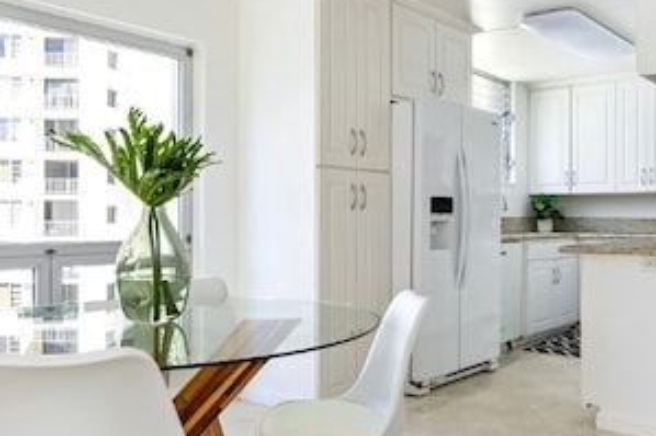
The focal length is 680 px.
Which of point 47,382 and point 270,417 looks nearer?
point 47,382

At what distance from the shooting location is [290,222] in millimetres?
3845

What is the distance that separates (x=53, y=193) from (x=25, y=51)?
2.21 ft

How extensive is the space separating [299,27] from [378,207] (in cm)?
109

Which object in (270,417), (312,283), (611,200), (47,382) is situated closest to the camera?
(47,382)

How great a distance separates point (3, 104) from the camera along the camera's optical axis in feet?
11.5

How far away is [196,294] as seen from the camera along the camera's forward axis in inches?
113

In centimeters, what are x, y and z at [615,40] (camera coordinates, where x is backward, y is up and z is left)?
(-474, 130, -210)

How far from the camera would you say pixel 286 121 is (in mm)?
3908

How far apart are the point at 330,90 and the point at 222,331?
2.10 meters

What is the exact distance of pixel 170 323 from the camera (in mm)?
2187

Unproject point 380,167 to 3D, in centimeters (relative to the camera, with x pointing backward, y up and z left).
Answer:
(-411, 30, -33)

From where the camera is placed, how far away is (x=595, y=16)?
4350 millimetres

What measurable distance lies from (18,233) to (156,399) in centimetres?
247

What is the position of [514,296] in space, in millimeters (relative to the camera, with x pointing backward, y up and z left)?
(-5310, -640, -1519)

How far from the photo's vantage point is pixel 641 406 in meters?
3.06

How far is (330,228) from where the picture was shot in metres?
3.79

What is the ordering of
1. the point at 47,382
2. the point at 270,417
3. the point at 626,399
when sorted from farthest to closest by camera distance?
the point at 626,399, the point at 270,417, the point at 47,382

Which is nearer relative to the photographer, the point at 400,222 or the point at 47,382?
the point at 47,382

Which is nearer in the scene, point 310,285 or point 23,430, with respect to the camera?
point 23,430

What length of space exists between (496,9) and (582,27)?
64 centimetres

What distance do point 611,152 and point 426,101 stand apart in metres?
2.86

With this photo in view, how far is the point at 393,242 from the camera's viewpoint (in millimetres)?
4136
